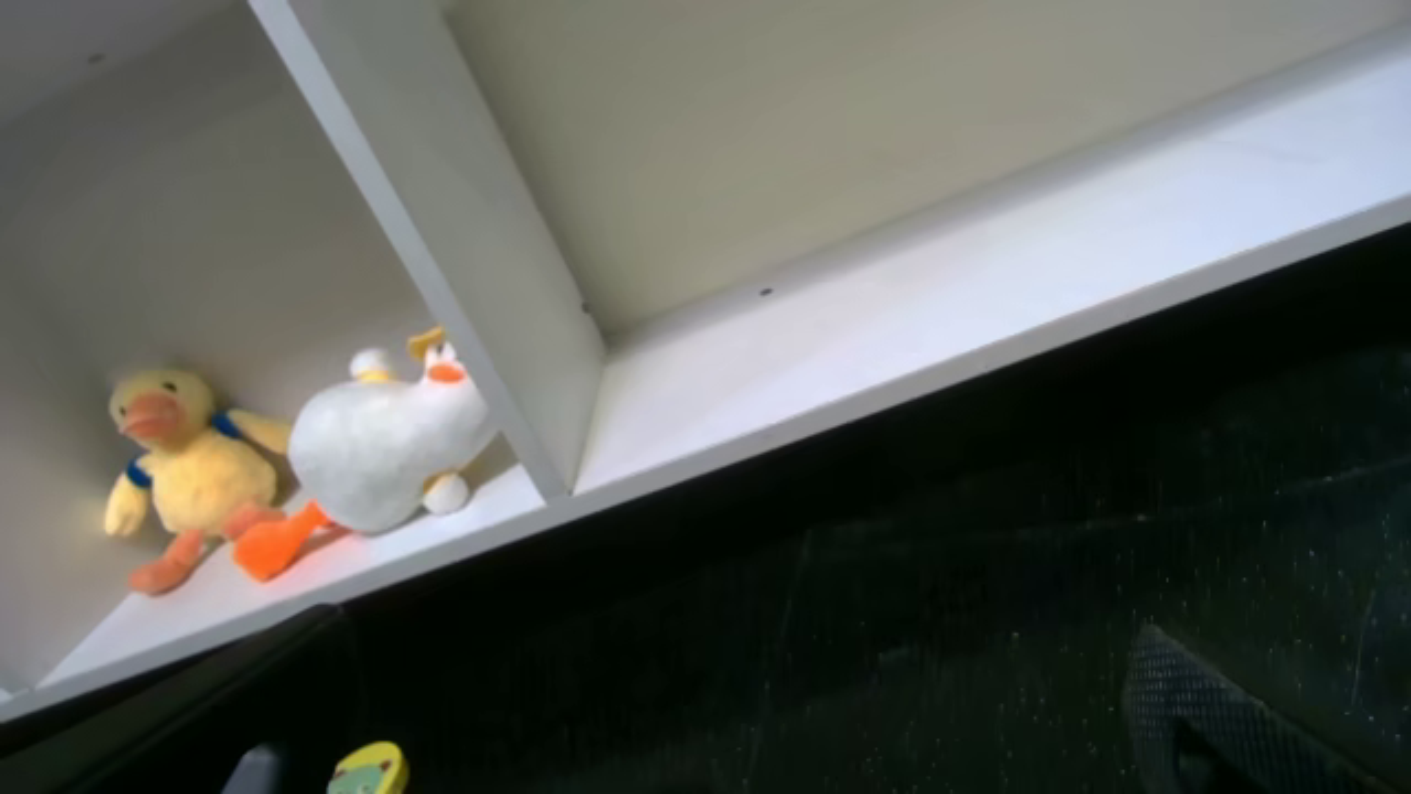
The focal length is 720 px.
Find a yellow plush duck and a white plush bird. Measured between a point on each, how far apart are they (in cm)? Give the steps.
Yellow plush duck: pixel (188, 475), depth ≈ 42.8 cm
White plush bird: pixel (386, 442), depth ≈ 33.9 cm
Difference in the image plane ≈ 16.0 cm
Depth difference = 42.8 - 33.9 = 8.9 cm
Total distance = √(difference in the image plane² + depth difference²) = √(16.0² + 8.9²) = 18.3 cm
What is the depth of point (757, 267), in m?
0.491
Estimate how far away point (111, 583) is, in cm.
42.8
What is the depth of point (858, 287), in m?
0.406
